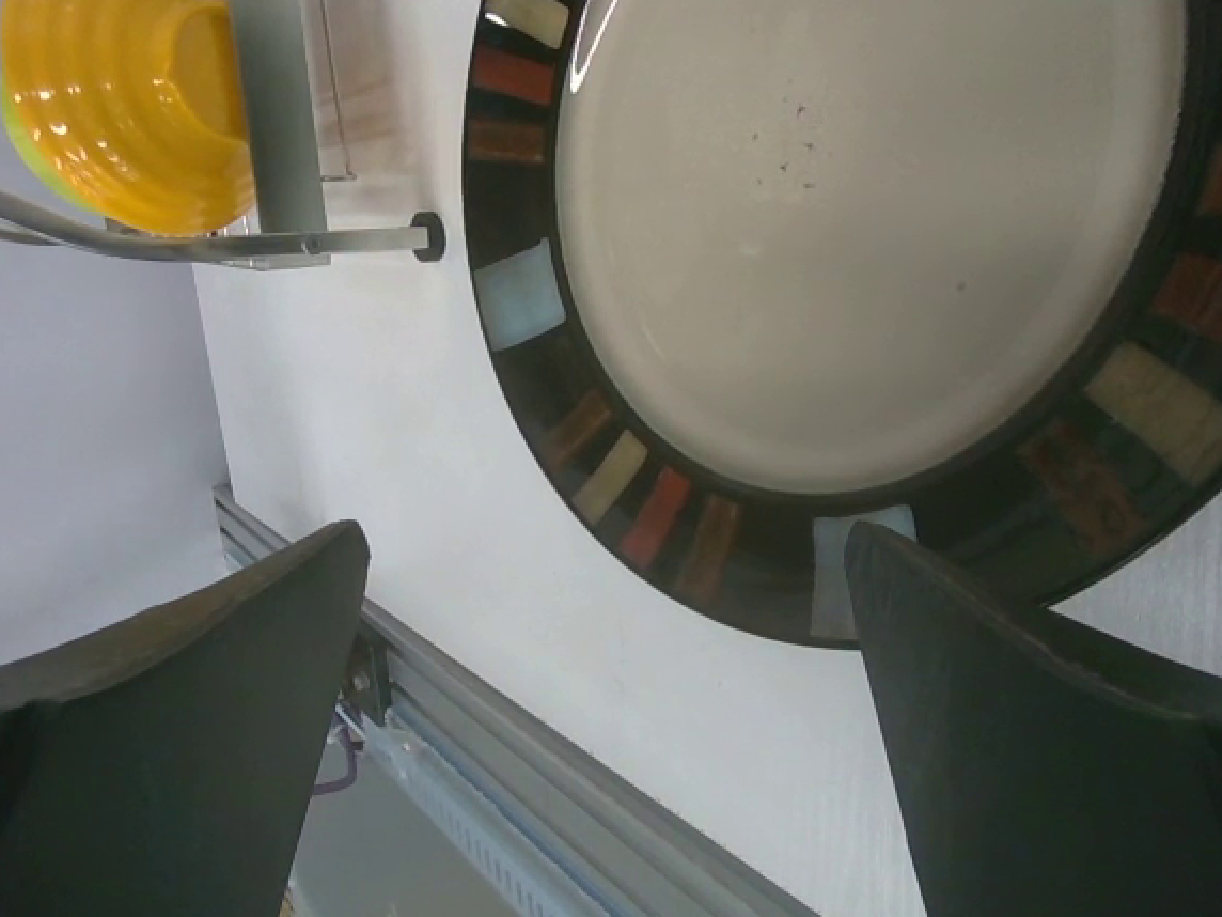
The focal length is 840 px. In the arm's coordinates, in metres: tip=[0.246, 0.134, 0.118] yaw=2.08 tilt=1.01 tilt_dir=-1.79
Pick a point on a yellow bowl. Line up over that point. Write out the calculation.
Yellow bowl: at (114, 33)
Going straight down, the gripper lands at: (834, 466)
Gap right in the image ≈ -0.282 m
Gap up in the image ≈ 0.125 m
Image right, in the arm's axes = (cos(yaw), sin(yaw)) = (cos(2.08), sin(2.08)) = (-0.487, 0.873)
Image up, in the arm's axes = (-sin(yaw), cos(yaw)) = (-0.873, -0.487)
Move = gap right × image right + gap up × image up = -0.282 × (-0.487, 0.873) + 0.125 × (-0.873, -0.487) = (0.028, -0.307) m
New position = tip + move = (0.246, 0.134) + (0.028, -0.307) = (0.274, -0.173) m
Length of the move = √(0.028² + (-0.307)²) = 0.308 m
Already lined up (within 0.02 m)? 0.308 ≥ 0.02, so no
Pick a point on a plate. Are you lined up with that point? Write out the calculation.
Plate: at (887, 225)
Going straight down, the gripper lands at: (834, 466)
Gap right in the image ≈ 0.004 m
Gap up in the image ≈ 0.054 m
Image right, in the arm's axes = (cos(yaw), sin(yaw)) = (cos(2.08), sin(2.08)) = (-0.487, 0.873)
Image up, in the arm's axes = (-sin(yaw), cos(yaw)) = (-0.873, -0.487)
Move = gap right × image right + gap up × image up = 0.004 × (-0.487, 0.873) + 0.054 × (-0.873, -0.487) = (-0.049, -0.023) m
New position = tip + move = (0.246, 0.134) + (-0.049, -0.023) = (0.197, 0.111) m
Length of the move = √((-0.049)² + (-0.023)²) = 0.054 m
Lined up (within 0.02 m)? 0.054 ≥ 0.02, so no
